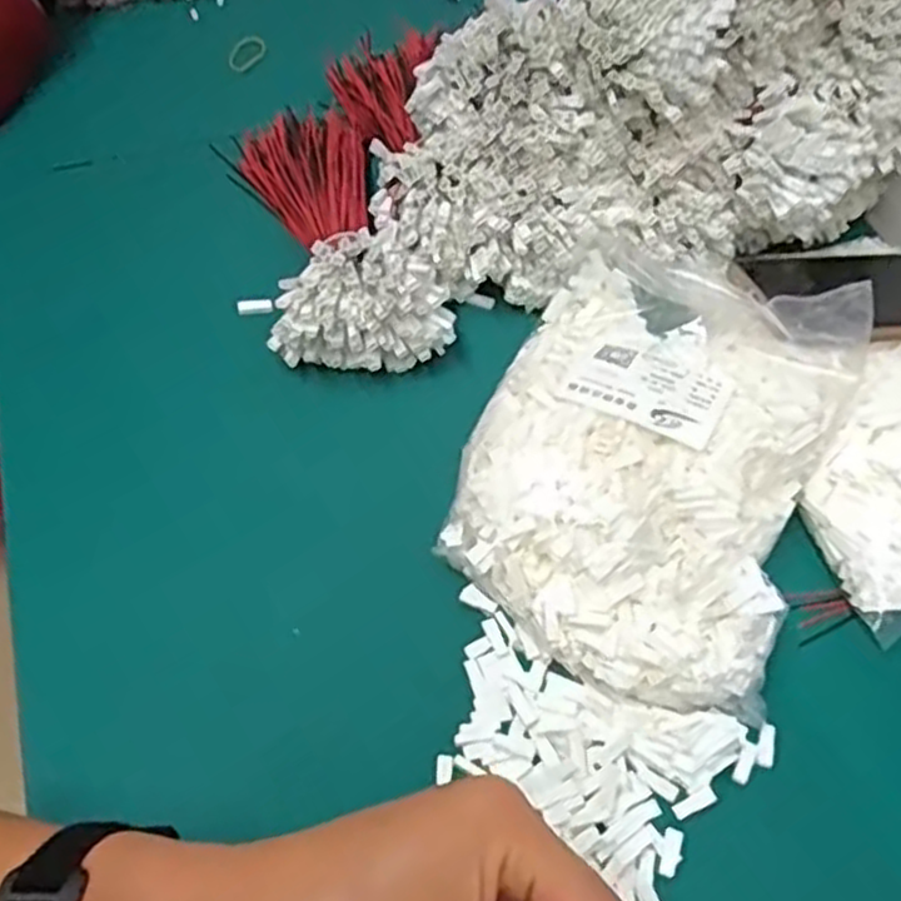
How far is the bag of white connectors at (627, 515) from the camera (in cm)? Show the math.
Opposite edges: (711, 262), (590, 685)
Real size ≈ 23.3 cm
Apparent size = √((711 − 590)² + (685 − 262)²) = 440 px
Focal length ≈ 870 px
Depth = focal length × real size ÷ apparent size = 870 × 23.3 ÷ 440 = 46.1 cm
